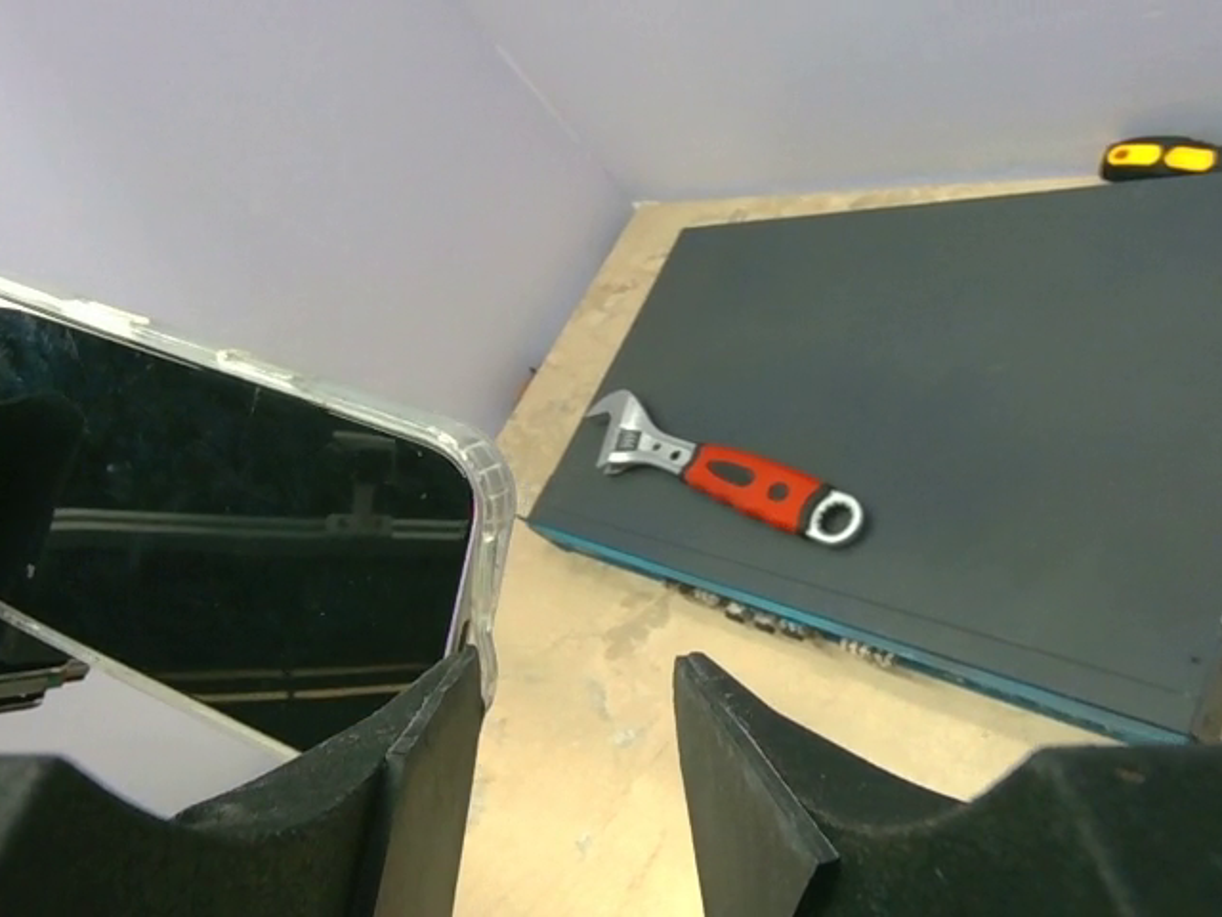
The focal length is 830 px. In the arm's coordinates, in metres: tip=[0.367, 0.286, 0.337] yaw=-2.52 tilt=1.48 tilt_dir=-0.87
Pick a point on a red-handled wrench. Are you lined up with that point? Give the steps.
Red-handled wrench: pixel (741, 478)
Where the gripper would land if lowered straight down: (1035, 871)
Offset right in the picture: about -0.100 m
Offset up in the picture: about 0.234 m
Picture right, in the arm's axes = (cos(yaw), sin(yaw)) = (cos(-2.52), sin(-2.52)) = (-0.813, -0.582)
Picture up, in the arm's axes = (-sin(yaw), cos(yaw)) = (0.582, -0.813)
Move = offset right * picture right + offset up * picture up = -0.100 * (-0.813, -0.582) + 0.234 * (0.582, -0.813) = (0.217, -0.132) m
New position = tip + move = (0.367, 0.286) + (0.217, -0.132) = (0.584, 0.154) m
Distance to move = sqrt(0.217^2 + (-0.132)^2) = 0.254 m
Lined up (within 0.02 m)? 0.254 >= 0.02, so no
